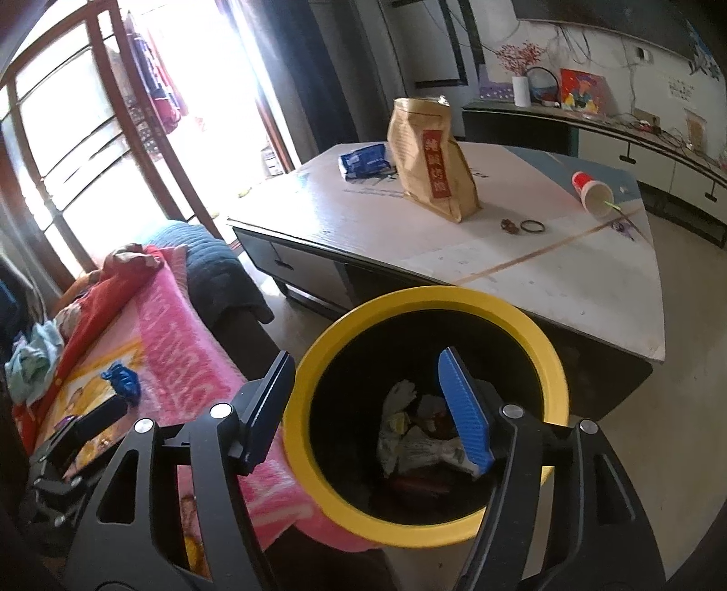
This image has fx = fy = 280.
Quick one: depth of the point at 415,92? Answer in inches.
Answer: 68.3
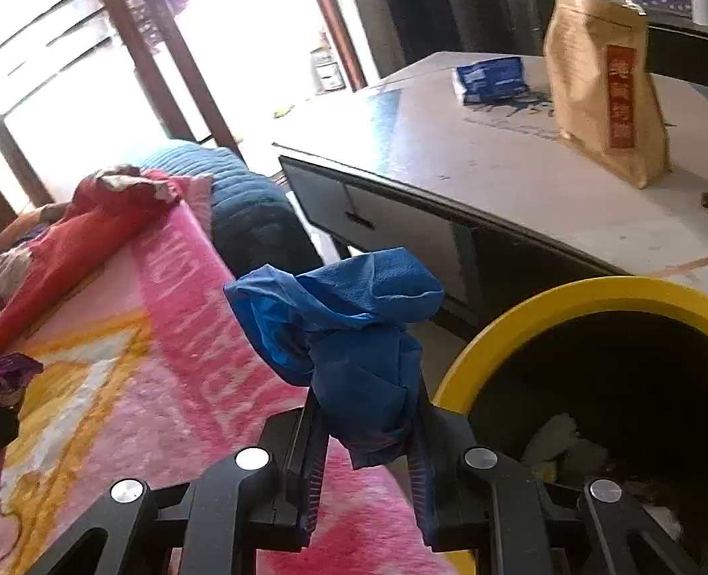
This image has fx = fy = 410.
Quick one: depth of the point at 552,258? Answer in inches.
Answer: 18.0
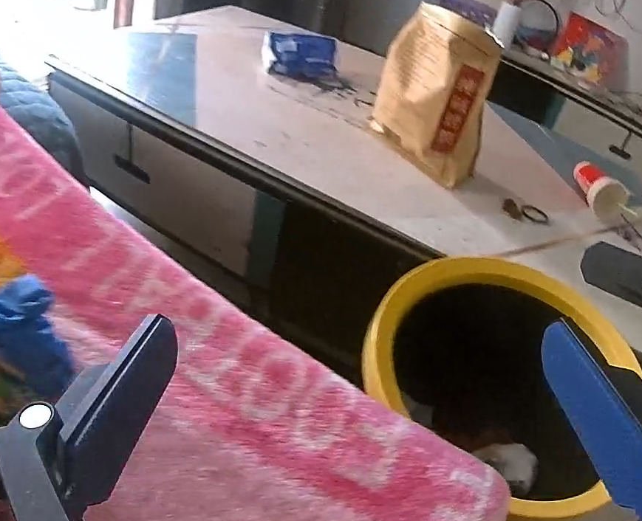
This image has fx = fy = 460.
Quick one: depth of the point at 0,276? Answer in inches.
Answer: 9.3
